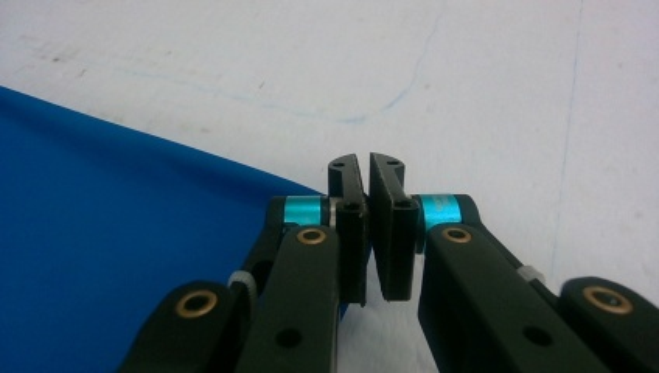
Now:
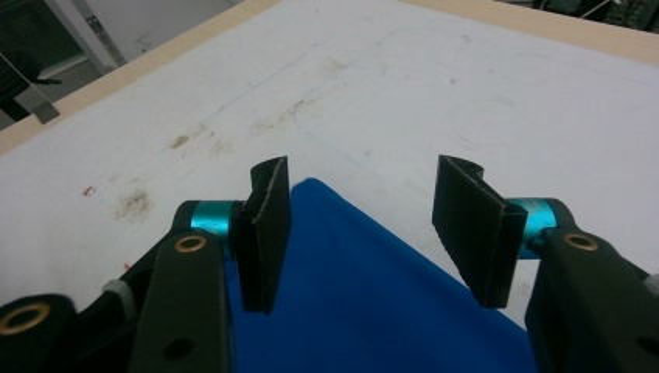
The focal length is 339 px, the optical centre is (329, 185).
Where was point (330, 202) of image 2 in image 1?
out of view
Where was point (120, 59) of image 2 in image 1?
out of view
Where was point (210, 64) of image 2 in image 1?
out of view
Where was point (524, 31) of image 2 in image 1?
out of view
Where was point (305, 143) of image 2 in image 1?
out of view
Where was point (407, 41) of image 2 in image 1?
out of view
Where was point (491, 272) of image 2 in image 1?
on the gripper
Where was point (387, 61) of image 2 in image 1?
out of view
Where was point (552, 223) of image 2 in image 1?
on the gripper
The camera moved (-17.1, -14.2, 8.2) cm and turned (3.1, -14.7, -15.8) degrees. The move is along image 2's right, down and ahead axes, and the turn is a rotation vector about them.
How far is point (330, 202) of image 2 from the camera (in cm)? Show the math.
Same point in image 1: out of view, so can't triangulate
Estimated depth ≈ 21.3 cm
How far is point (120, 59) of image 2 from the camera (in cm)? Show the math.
Same point in image 1: out of view, so can't triangulate
Estimated depth ≈ 145.7 cm
